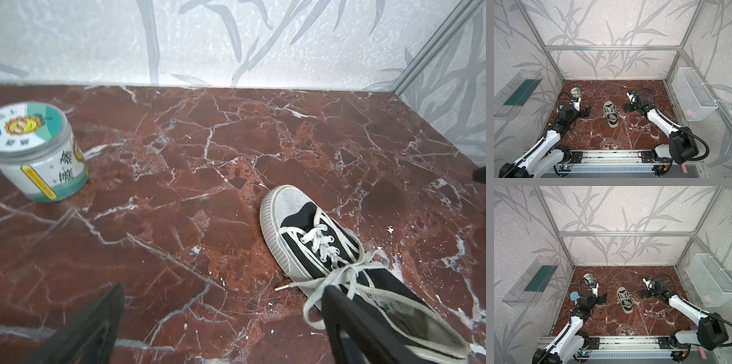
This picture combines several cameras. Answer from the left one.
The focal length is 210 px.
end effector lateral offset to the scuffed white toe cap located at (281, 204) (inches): 3.4 right
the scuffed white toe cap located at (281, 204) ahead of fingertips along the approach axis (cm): 17.9
